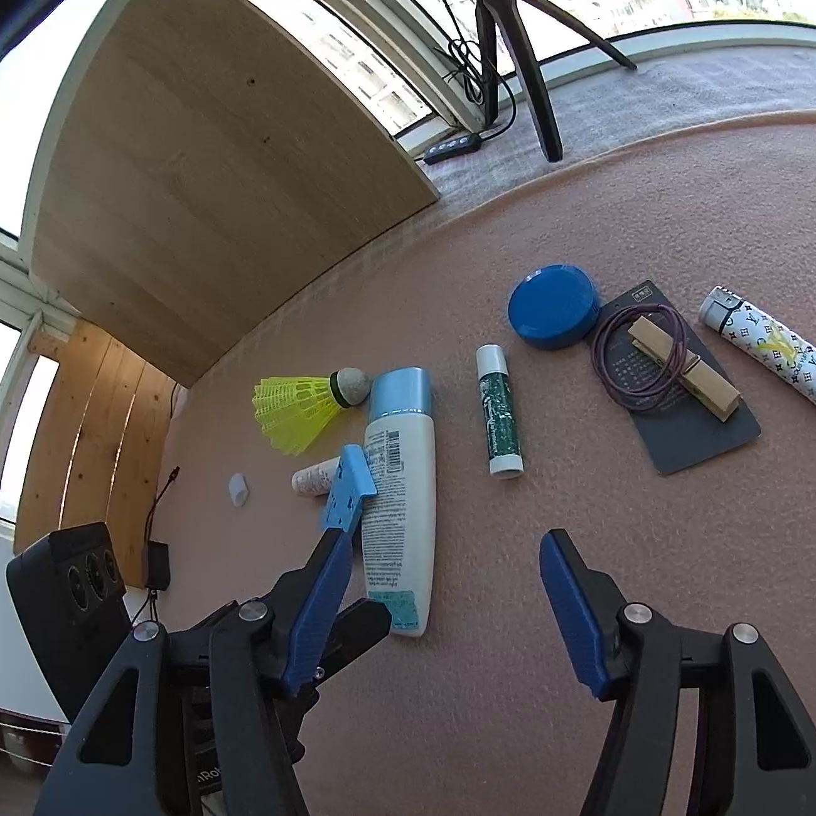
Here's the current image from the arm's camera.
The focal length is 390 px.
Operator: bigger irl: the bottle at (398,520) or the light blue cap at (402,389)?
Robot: bottle
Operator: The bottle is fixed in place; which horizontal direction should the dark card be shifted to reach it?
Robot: left
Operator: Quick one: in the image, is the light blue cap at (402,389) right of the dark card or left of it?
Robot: left
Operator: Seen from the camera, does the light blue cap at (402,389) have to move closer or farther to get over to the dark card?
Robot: closer
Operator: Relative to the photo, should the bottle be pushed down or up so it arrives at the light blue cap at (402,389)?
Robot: up
